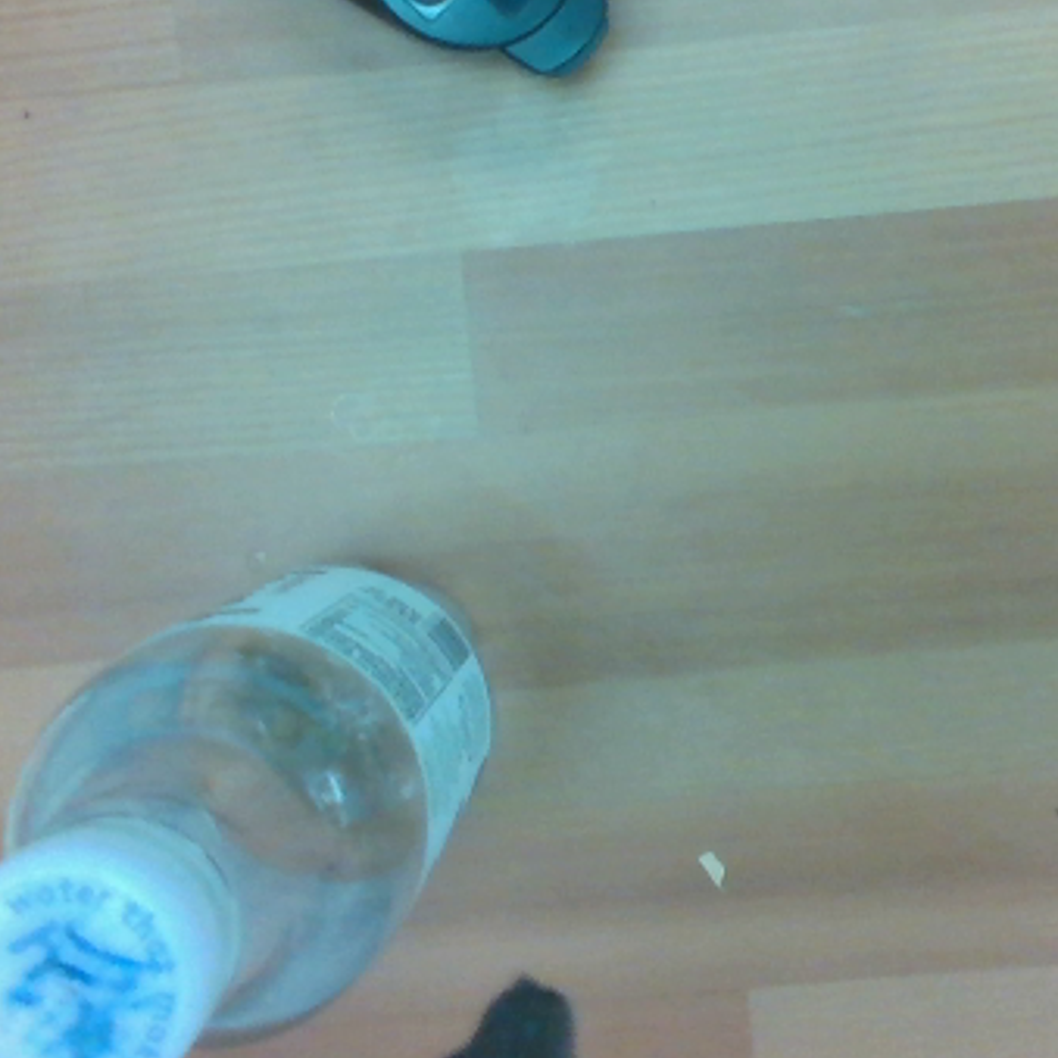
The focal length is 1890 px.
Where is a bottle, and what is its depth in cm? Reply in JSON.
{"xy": [232, 809], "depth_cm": 27.0}
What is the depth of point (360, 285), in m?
0.434
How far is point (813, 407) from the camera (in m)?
0.431
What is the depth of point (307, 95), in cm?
43.5
